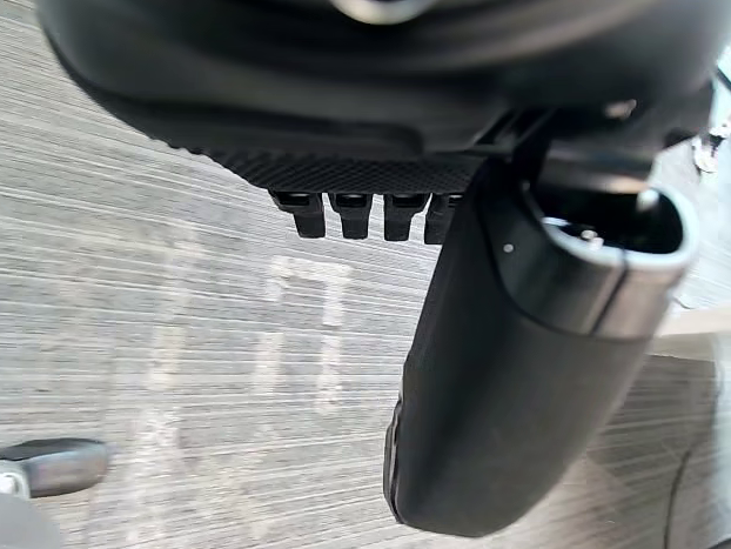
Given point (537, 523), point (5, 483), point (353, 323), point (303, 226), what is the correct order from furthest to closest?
point (537, 523), point (353, 323), point (5, 483), point (303, 226)

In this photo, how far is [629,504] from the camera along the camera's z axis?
1024 mm

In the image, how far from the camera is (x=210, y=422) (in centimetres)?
53.5

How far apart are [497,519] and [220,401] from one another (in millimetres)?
566

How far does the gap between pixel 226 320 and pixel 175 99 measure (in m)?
0.58

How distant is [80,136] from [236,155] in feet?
2.09

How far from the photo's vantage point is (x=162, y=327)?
53.4 centimetres

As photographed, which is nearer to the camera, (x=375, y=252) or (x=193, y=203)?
(x=193, y=203)

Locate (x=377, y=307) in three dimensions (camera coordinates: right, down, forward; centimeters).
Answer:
(2.8, 7.0, 73.3)

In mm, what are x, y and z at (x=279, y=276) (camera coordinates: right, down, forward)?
(-155, 6, 642)

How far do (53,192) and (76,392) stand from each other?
277mm

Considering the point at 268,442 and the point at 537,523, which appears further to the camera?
the point at 537,523

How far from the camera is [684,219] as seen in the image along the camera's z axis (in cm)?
4.5

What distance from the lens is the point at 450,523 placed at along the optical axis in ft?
0.23

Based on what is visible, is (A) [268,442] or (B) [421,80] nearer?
(B) [421,80]

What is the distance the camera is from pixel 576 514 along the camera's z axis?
2.972 feet

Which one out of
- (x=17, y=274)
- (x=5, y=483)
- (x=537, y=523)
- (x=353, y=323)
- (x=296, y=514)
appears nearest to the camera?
(x=5, y=483)

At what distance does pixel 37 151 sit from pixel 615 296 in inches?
27.47

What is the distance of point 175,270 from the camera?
56.1 centimetres

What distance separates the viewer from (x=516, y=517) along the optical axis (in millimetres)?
66

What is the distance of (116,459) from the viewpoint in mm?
471

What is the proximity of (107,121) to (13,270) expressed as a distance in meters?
0.26

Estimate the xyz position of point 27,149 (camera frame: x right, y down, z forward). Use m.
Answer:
(-0.466, -0.171, 0.505)
